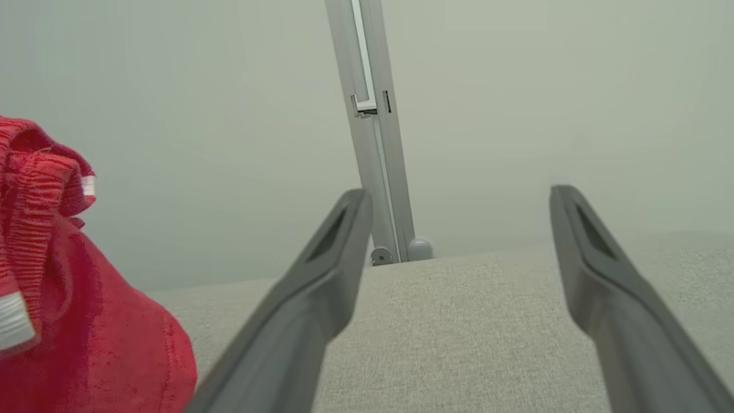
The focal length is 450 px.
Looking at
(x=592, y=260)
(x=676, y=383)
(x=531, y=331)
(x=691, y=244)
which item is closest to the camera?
(x=676, y=383)

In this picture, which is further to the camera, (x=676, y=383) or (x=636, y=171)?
(x=636, y=171)

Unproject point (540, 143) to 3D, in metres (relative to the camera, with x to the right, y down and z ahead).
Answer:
(0.278, -0.099, 0.683)

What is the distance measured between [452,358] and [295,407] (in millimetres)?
281

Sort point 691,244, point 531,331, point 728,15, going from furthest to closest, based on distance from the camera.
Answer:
1. point 728,15
2. point 691,244
3. point 531,331

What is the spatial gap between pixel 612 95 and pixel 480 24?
234mm

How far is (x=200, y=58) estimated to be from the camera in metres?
0.71

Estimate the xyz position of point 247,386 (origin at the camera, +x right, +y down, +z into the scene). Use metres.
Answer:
(-0.016, 0.025, 0.068)

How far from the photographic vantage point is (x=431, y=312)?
0.39 metres

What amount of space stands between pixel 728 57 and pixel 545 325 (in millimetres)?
572

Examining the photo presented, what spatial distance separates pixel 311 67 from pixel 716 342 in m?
0.60

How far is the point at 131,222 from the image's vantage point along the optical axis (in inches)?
32.96

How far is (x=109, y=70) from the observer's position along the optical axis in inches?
29.02

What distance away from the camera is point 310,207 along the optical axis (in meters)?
0.78

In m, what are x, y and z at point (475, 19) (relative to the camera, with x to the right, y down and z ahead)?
(0.158, -0.275, 0.628)

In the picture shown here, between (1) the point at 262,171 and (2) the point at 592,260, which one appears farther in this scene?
(1) the point at 262,171

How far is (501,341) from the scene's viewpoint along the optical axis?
0.34 meters

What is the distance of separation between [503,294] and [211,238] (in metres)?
0.58

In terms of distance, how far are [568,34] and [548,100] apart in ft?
0.33

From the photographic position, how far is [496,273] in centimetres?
43.0

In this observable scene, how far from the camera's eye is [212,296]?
0.50 meters

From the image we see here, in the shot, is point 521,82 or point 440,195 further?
point 440,195

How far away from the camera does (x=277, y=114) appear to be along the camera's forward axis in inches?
28.59
